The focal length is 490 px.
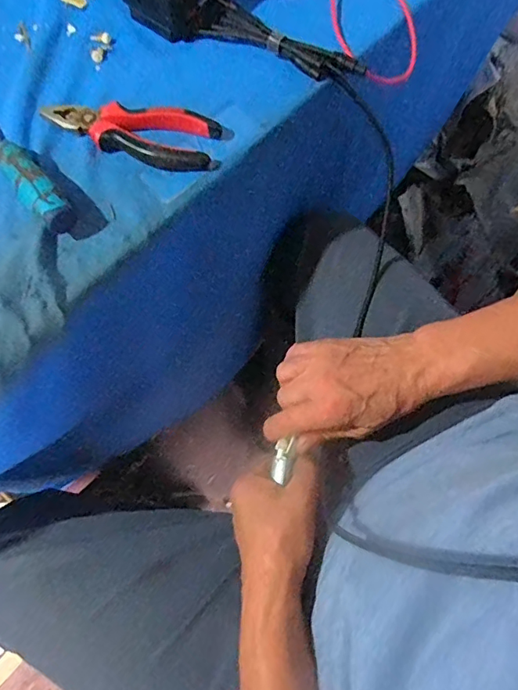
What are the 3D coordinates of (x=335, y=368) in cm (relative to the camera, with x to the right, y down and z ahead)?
(6.0, 1.8, 39.1)

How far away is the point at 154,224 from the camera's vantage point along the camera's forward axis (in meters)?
0.405

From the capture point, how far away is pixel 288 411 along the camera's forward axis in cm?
39.9

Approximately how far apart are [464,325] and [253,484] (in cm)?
20.8

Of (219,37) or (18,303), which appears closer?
(18,303)

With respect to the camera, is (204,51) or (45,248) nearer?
(45,248)

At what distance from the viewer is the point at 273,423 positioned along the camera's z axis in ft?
1.325

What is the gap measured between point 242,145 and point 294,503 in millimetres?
307

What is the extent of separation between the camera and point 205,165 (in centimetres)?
42.2

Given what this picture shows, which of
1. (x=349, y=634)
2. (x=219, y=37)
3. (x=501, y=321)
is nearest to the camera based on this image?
(x=349, y=634)

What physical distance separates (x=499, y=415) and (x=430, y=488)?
0.124 m

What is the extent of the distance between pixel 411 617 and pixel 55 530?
333 millimetres

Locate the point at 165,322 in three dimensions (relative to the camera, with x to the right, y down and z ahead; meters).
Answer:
(-0.118, -0.028, 0.623)

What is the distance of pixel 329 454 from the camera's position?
17.36 inches

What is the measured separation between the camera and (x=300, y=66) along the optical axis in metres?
0.456

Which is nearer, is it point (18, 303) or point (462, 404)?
point (18, 303)

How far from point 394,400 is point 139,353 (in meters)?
0.351

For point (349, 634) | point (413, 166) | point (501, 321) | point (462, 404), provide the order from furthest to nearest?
point (413, 166) → point (462, 404) → point (501, 321) → point (349, 634)

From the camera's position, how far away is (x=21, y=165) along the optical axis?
0.399m

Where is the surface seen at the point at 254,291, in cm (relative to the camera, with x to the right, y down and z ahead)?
(-0.6, -7.1, 65.8)

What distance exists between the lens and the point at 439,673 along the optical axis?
24.9 centimetres

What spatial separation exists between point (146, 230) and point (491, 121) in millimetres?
733

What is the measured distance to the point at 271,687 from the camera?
299 mm
